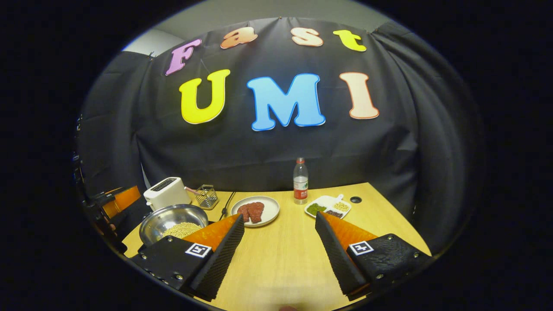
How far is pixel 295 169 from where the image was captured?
22.25 inches

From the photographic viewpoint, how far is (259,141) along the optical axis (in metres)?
0.66

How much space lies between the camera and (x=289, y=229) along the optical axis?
43.7 centimetres

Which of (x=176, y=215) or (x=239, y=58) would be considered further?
(x=239, y=58)

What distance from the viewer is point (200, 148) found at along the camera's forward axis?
692 millimetres

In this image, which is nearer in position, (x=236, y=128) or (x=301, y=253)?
(x=301, y=253)

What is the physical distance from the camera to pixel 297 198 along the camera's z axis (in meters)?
0.58

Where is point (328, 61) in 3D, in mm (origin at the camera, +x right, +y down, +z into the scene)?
(270, -580, 518)

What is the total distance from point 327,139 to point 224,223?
0.61m

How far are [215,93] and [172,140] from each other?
0.41m

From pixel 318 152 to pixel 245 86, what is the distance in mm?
516

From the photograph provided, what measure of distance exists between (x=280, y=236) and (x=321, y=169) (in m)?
0.41

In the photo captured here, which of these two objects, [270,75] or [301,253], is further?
[270,75]

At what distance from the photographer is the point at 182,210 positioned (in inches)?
15.10

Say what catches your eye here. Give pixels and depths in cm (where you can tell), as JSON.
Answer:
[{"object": "white toaster", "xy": [166, 191], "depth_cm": 44.8}, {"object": "black cable", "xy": [224, 208]}, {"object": "pot", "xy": [175, 222], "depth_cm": 35.5}, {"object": "wooden table", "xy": [280, 259], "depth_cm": 30.0}, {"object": "plastic bottle", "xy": [300, 181], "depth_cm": 55.4}, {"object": "small wire rack", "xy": [206, 195]}]

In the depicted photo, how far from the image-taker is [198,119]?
2.087 feet

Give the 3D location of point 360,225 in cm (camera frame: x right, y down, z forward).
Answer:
(29.4, 27.0, 37.3)

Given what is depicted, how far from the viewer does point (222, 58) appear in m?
0.55
